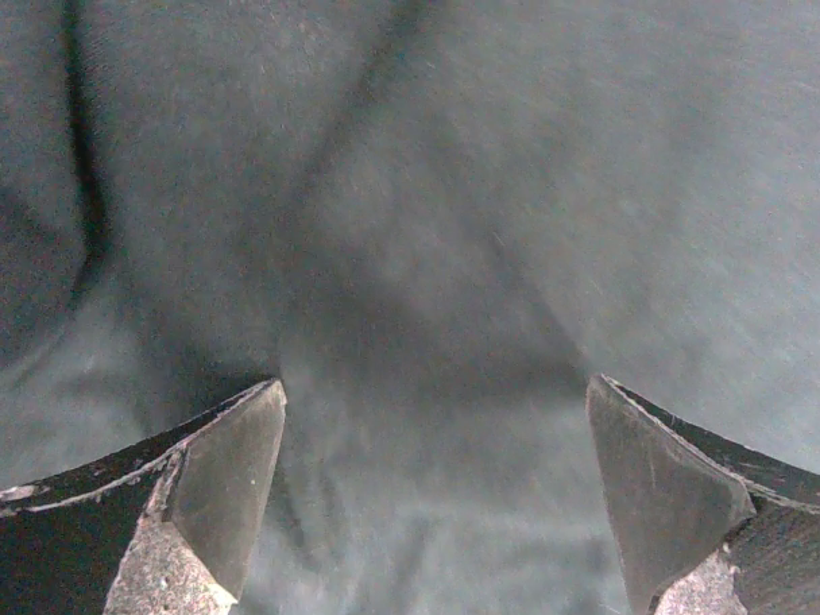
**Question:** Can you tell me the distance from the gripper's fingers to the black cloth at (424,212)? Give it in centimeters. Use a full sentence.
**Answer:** The distance separating the black cloth from the fingertips is 5.1 centimetres.

